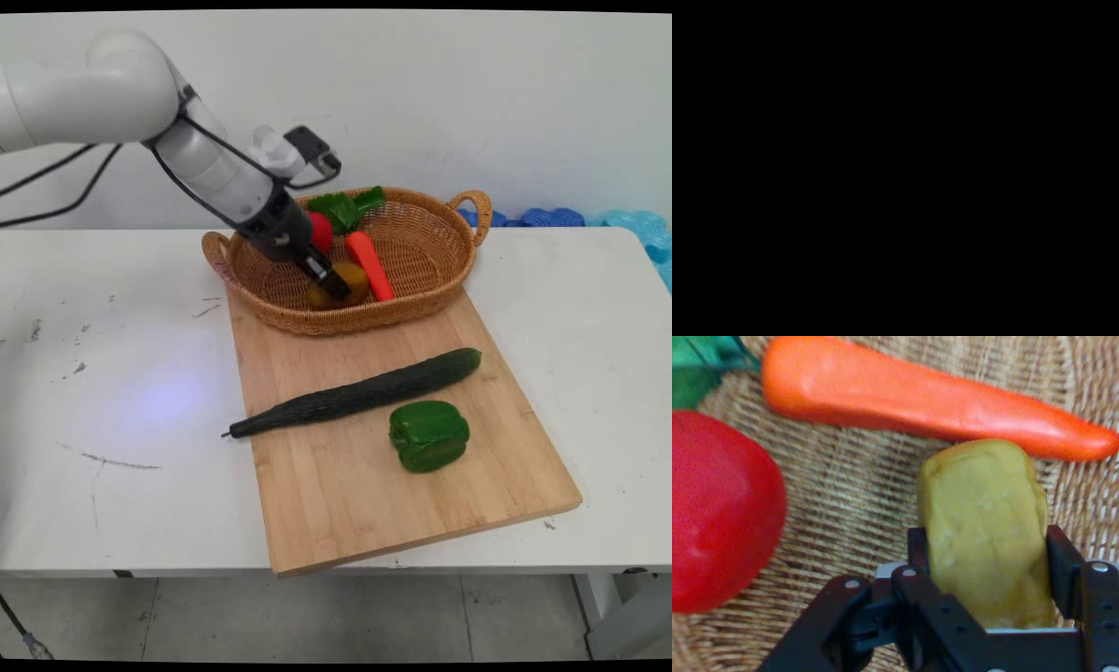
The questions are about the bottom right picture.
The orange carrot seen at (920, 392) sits 23 centimetres from the camera.
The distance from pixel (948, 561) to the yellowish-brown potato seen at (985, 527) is 2 centimetres.
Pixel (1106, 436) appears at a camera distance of 24 centimetres.
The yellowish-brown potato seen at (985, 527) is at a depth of 18 centimetres.
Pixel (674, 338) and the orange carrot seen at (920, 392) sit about 11 centimetres from each other.
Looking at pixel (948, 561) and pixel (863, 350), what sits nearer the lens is pixel (948, 561).
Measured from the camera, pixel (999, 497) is 19 centimetres away.
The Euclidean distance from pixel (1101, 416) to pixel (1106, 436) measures 2 centimetres.
